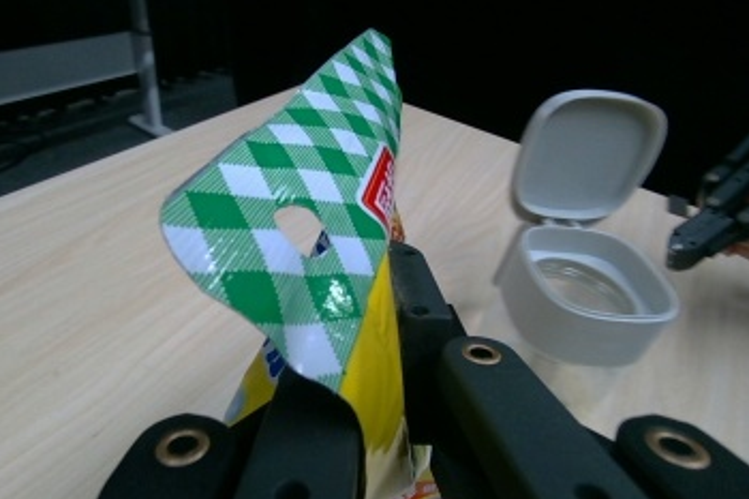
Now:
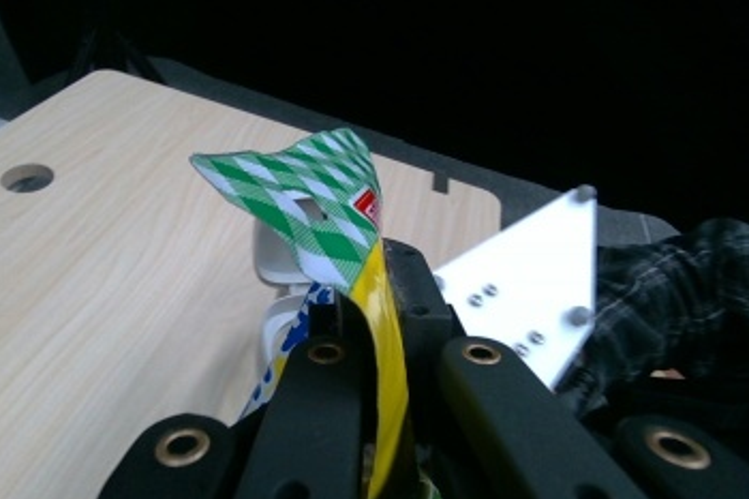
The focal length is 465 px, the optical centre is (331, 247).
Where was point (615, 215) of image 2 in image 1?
out of view
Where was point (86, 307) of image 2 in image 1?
[301, 244]
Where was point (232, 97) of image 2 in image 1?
hidden
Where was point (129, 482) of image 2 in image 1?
on the gripper
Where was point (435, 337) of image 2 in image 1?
on the gripper
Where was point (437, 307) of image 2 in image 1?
on the gripper
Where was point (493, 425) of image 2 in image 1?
on the gripper
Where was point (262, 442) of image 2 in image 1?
on the gripper
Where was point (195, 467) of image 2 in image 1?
on the gripper
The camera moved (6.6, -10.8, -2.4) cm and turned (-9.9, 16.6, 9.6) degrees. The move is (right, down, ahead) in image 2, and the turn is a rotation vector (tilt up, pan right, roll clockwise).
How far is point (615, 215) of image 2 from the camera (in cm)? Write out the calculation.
In image 1: out of view, so can't triangulate
Depth by eye ≈ 181.8 cm
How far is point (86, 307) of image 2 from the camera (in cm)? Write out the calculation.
In image 1: (301, 244)
Lens distortion: small
Without the rotation = (301, 244) rotated by (9.9, -16.6, -9.6) degrees = (151, 177)
Parallax in y = 177 − 307 = -130 px
Pixels from centre = 177 − 247 = -70 px
Depth = (focal length × move down − pixels from centre × move ahead) ÷ parallax = (465 × (-10.8) − (-70) × (-2.4)) ÷ (-130) = (-5022 − 168) ÷ (-130) = -5190 ÷ (-130) = 39.9 cm
